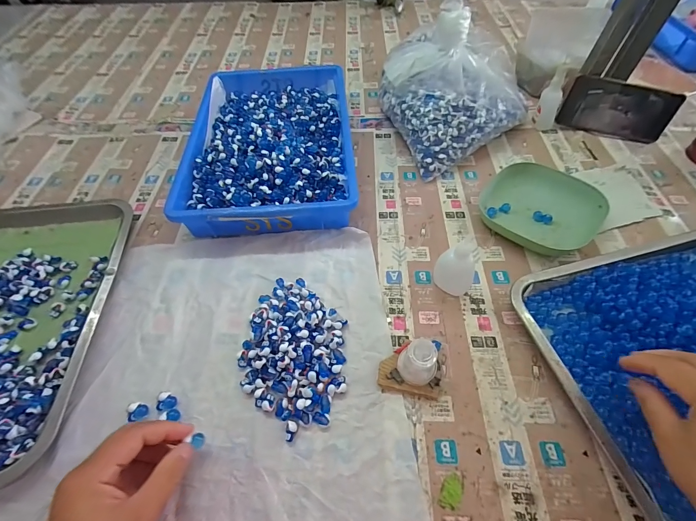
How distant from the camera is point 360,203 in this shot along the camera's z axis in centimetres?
49.4

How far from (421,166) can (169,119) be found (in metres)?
0.488

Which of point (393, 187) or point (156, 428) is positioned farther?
point (393, 187)

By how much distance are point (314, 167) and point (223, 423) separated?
13.14 inches

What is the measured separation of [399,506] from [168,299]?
33.3cm

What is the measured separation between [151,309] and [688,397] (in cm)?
50.6

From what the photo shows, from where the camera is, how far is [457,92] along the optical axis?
493 millimetres

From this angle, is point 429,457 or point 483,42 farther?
point 483,42

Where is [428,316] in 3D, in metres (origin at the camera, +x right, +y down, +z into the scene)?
(0.094, 0.065, 0.384)

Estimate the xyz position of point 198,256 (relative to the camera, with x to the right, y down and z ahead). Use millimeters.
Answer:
(-201, -5, 440)

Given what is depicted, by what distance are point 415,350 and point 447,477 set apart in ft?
0.368

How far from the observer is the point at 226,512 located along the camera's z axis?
28.3cm

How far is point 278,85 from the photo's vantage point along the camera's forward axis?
625 millimetres

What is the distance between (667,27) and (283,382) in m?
1.042

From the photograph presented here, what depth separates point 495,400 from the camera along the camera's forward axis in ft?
1.078

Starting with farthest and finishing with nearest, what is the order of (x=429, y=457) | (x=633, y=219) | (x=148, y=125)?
1. (x=148, y=125)
2. (x=633, y=219)
3. (x=429, y=457)

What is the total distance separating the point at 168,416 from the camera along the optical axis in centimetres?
32.1

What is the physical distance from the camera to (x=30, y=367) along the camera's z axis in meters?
0.353

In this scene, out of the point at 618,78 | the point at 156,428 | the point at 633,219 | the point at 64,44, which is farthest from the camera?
the point at 64,44

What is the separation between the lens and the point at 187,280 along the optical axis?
418 mm

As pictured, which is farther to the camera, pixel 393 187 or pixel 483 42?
pixel 483 42

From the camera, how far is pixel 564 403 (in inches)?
12.75

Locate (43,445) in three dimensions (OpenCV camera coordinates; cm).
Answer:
(-27.6, 16.9, 29.8)
